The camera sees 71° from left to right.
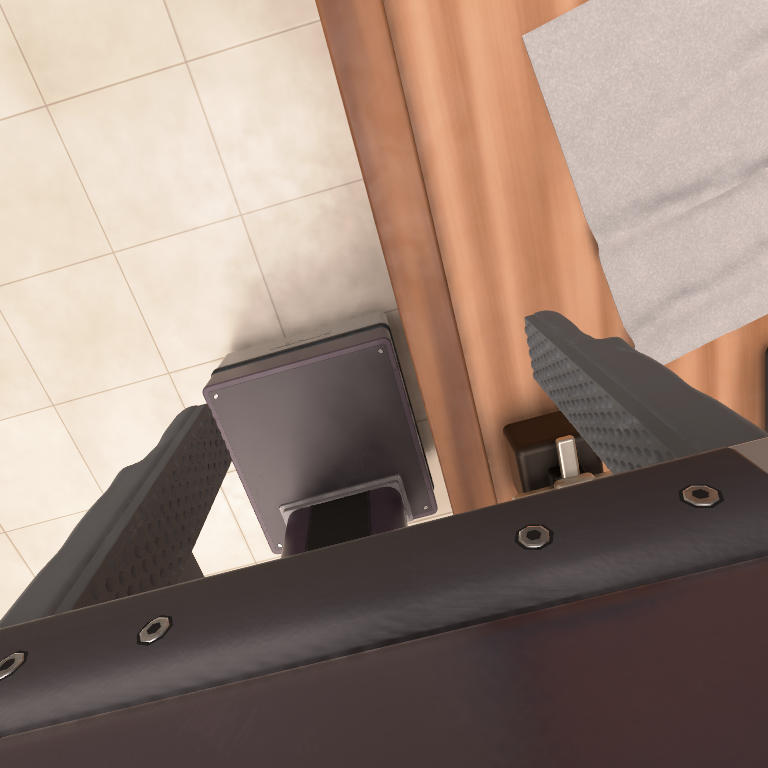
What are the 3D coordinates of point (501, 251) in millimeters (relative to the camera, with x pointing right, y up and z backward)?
(107, 121, -487)

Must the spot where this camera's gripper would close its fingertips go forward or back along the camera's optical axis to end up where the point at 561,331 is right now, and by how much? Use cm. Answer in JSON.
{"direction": "back", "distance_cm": 3.0}

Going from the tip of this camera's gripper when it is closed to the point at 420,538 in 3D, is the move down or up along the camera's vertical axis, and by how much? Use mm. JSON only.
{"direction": "down", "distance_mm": 18}

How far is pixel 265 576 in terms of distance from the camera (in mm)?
74

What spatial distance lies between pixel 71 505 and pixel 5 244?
0.677m

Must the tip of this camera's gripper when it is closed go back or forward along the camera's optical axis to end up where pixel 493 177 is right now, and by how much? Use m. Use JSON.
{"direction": "forward", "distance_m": 0.277}

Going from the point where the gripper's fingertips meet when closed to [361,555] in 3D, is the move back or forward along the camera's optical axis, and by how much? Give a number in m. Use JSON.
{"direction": "back", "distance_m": 0.113}

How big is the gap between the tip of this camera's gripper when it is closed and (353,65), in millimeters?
345

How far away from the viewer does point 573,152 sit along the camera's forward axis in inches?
18.01

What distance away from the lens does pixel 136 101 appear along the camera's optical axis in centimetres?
108.2

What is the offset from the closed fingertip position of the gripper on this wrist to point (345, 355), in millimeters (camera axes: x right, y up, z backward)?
(-71, 59, -864)

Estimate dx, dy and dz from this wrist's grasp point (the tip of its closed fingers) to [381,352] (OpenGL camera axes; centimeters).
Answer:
(-0.1, 6.4, -86.6)

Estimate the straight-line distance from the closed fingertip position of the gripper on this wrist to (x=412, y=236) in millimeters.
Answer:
315

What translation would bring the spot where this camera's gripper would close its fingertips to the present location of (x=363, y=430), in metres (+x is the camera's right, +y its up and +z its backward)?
(-0.039, -0.094, -0.927)

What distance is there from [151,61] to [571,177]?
974 mm

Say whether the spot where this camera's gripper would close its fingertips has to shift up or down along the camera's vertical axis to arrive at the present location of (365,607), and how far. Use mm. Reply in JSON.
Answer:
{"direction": "down", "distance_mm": 24}

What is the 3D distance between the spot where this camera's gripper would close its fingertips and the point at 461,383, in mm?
348

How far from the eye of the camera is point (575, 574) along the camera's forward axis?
0.060 m

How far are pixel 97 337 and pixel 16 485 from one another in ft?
1.597

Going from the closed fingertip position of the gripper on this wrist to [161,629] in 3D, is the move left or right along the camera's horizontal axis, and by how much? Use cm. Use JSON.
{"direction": "left", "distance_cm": 2.5}
